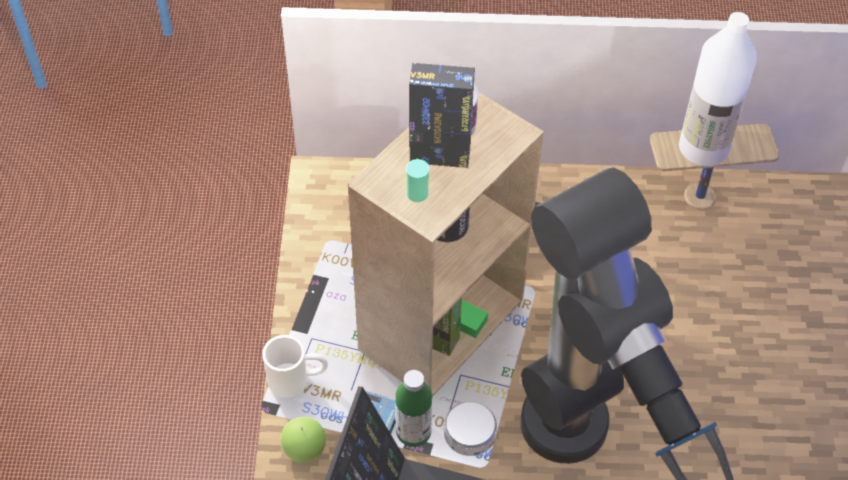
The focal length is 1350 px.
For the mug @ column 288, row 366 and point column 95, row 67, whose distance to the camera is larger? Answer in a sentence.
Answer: It's point column 95, row 67.
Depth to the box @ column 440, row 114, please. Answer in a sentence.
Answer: The depth is 6.1 ft.
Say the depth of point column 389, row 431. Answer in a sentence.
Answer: Its depth is about 6.9 ft.
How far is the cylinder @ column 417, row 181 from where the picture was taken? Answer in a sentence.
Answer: That's 6.1 ft.
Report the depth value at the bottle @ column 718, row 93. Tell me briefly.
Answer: Depth: 7.2 ft.
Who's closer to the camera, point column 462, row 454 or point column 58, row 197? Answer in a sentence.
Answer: Point column 462, row 454 is closer.
